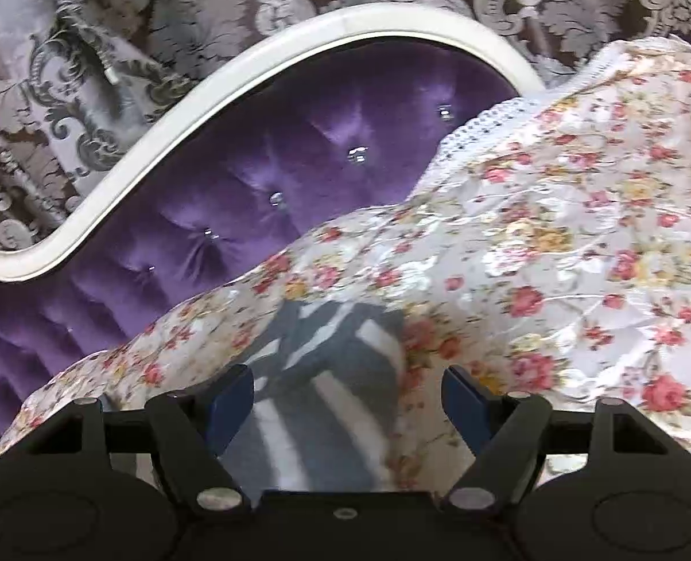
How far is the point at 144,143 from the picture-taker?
16.84 inches

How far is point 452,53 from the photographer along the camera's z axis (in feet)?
1.254

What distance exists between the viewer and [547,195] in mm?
291

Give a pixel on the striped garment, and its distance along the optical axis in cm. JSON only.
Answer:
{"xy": [320, 364], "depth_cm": 26.5}

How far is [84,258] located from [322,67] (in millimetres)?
372

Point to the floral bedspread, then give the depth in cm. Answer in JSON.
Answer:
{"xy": [601, 255], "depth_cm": 22.5}

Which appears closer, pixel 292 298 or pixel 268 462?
pixel 268 462

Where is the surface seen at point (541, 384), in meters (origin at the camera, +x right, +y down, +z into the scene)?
(0.095, 0.050, 0.189)

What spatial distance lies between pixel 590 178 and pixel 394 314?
0.596 feet

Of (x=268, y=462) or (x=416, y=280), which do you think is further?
(x=416, y=280)

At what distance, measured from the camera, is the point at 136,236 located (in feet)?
1.480

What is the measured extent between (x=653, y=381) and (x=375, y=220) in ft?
0.957

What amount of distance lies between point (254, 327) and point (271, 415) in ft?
0.398

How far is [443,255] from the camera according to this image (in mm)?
306

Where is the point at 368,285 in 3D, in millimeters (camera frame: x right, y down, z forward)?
(17, 4, 325)

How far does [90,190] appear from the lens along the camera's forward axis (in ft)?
1.548

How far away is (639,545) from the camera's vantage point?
0.128 feet

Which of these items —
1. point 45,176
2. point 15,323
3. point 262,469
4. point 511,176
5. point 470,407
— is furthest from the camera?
point 15,323

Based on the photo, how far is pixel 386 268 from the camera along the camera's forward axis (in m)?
0.333
